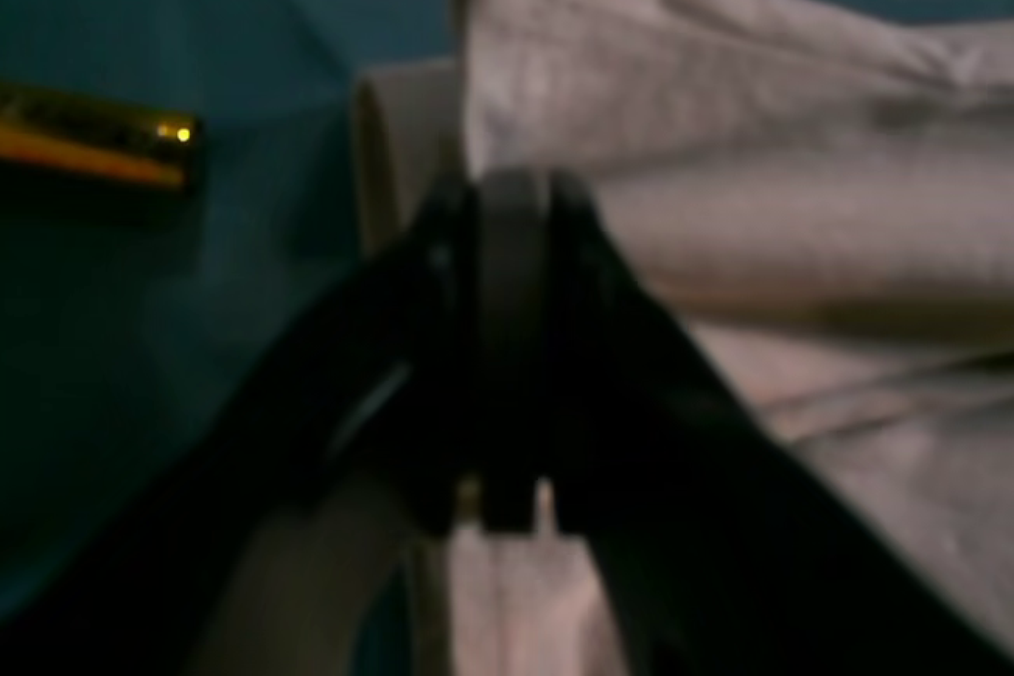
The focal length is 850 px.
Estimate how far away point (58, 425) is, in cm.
15.3
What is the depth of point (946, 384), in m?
0.17
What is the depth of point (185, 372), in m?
0.15
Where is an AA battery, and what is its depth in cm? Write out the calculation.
Position in the image: (31, 132)
Edge pixels: (17, 165), (28, 86)
Span in the image = sqrt((28 - 17)^2 + (165 - 86)^2) = 80 px
Physical span: about 1.3 cm
Distance = focal length * physical span / span in the image = 850 * 1.3 / 80 = 13.8 cm
